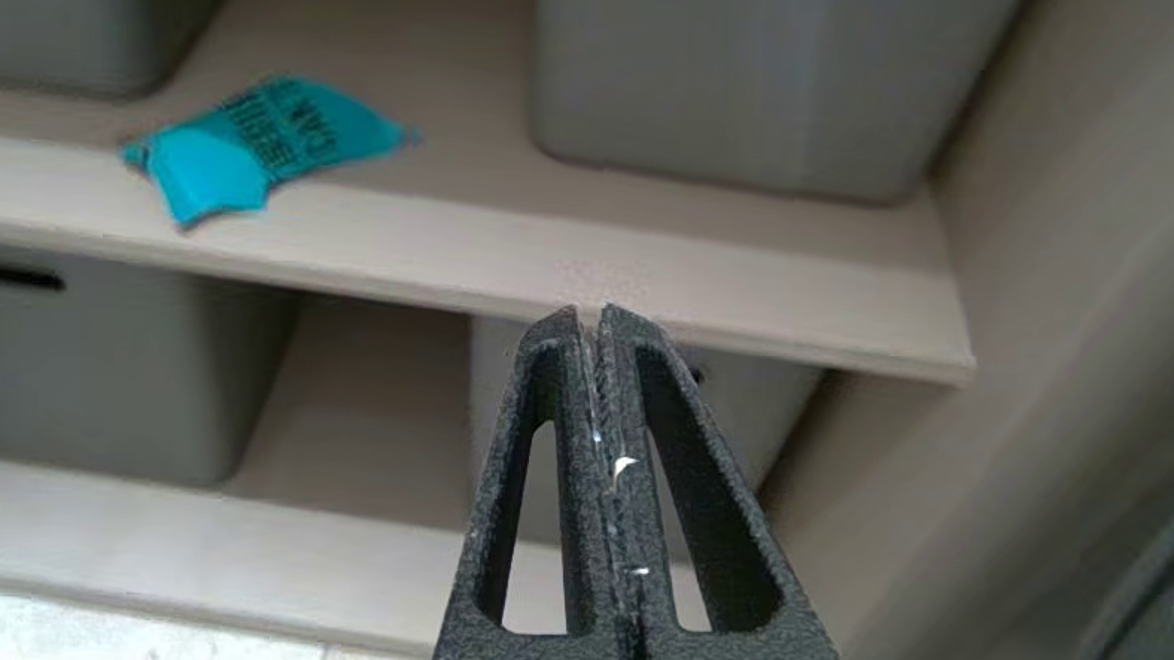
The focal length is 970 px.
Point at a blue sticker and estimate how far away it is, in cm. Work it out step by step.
Position in the image: (286, 127)
Opposite edges: (159, 188), (359, 103)
Size in pixels = √((359 − 159)² + (188 − 103)²) = 217 px
True size ≈ 12.4 cm
Depth = focal length × true size / size in pixels = 970 × 12.4 / 217 = 55.4 cm
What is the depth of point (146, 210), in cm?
50.8
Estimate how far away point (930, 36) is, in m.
0.48
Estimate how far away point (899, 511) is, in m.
0.56
